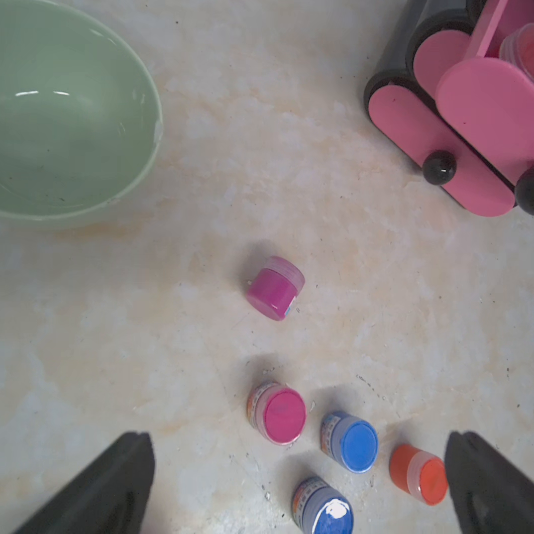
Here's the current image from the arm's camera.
**Question:** Is the round black knob at (440, 162) located at the right of the gripper, in this picture?
**Answer:** Yes

**Question:** How far does the arm still need to advance before the fingertips are even with the pink can at (276, 405) in centimeters?
**Answer:** 9.1 centimeters along the approach axis.

**Question:** How far should I advance the hand so its fingertips are level with the magenta paint can at (279, 281) in centimeters?
**Answer:** Looks like 14.2 centimeters.

**Question:** Estimate how much forward motion is left before the fingertips draw level with the round black knob at (440, 162). In centimeters, please.
**Answer:** Around 25.4 centimeters forward.

**Question:** L/R offset to the pink can at (276, 405) from the tips in centimeters?
**Answer:** Something like 0.7 centimeters to the left.

**Question:** lateral offset of the magenta paint can at (279, 281) from the gripper fingers in centimeters?
**Answer:** Maybe 0.5 centimeters to the left.

